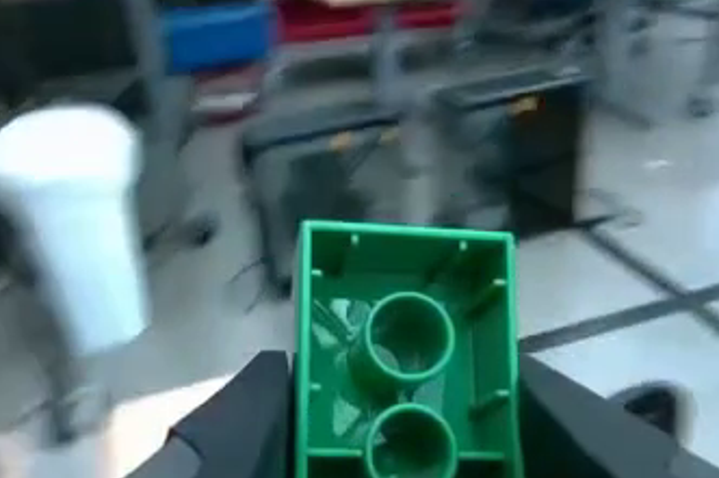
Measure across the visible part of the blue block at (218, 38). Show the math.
Physical size ≈ 30.5 cm
Opposite edges: (214, 6), (222, 68)
Size in pixels = √((222 − 214)² + (68 − 6)²) = 63 px
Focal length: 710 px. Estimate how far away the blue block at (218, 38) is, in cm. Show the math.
Distance from the camera = focal length × physical size ÷ size in pixels = 710 × 30.5 ÷ 63 = 343.7 cm
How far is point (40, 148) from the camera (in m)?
1.85
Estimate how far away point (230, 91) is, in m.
3.55
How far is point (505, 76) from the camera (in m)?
2.33
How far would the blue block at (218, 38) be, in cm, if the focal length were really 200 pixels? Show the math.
Distance from the camera = focal length × physical size ÷ size in pixels = 200 × 30.5 ÷ 63 = 96.8 cm
